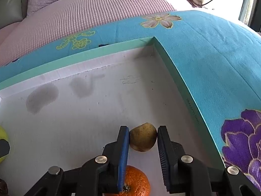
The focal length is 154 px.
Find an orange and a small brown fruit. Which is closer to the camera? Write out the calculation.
Orange: at (132, 189), depth ≈ 9.0 cm
Small brown fruit: at (143, 138), depth ≈ 12.0 cm
Compare the depths: 9.0 < 12.0
Closer: orange
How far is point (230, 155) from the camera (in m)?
0.118
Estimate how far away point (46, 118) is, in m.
0.163
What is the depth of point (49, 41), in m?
0.313
